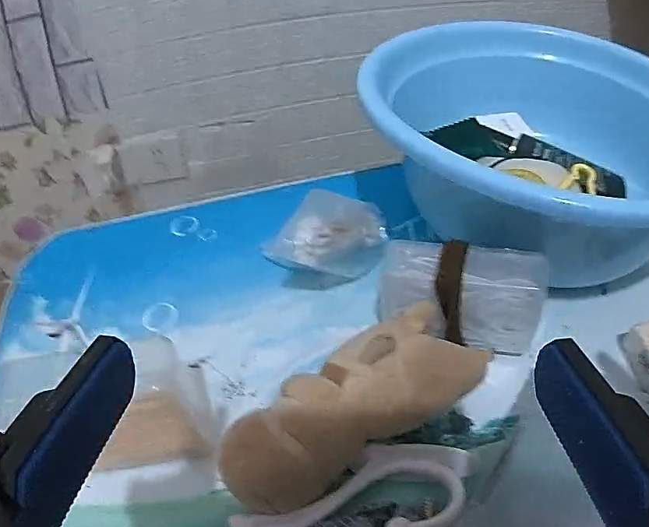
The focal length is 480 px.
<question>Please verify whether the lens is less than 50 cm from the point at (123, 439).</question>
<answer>yes</answer>
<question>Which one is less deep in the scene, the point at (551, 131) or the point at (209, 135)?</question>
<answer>point at (551, 131)</answer>
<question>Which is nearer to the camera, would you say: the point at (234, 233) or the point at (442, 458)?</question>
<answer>point at (442, 458)</answer>
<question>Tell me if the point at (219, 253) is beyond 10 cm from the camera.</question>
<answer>yes</answer>
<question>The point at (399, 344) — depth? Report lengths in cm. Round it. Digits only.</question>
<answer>19</answer>
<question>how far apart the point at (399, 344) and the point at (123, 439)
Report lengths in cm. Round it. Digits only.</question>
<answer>13</answer>
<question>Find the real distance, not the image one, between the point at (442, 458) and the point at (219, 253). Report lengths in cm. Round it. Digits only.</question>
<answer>19</answer>
